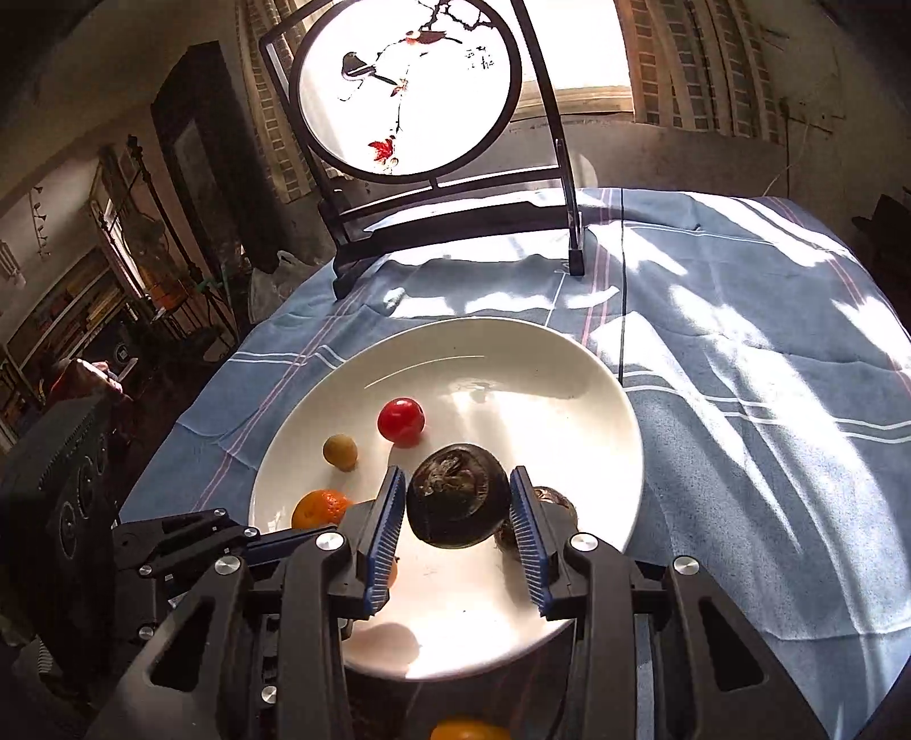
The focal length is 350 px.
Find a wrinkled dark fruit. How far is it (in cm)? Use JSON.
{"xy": [460, 494], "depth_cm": 10.9}
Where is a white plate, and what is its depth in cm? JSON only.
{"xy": [517, 389], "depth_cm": 25.1}
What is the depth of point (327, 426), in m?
0.276
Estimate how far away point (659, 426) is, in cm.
19.4
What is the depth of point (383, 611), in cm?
16.3
